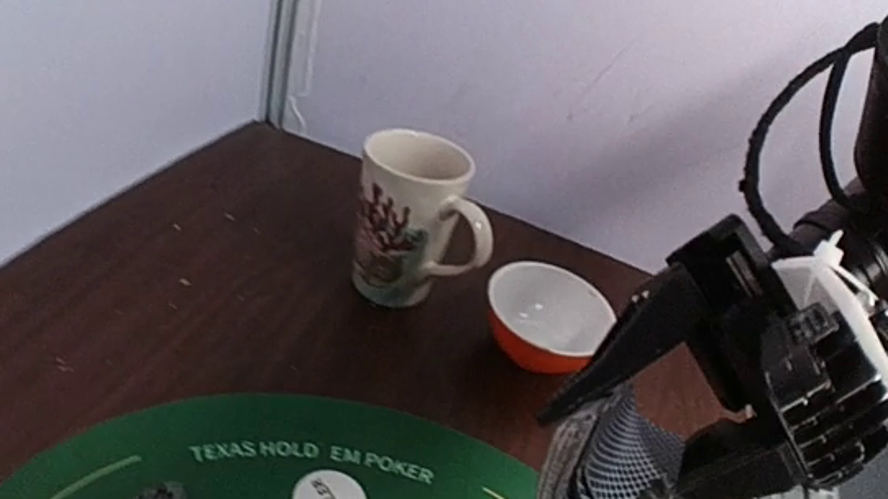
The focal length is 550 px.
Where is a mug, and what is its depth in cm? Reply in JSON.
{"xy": [401, 209], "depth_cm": 43.0}
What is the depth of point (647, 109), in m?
0.60
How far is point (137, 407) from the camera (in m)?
0.35
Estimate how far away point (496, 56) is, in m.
0.65
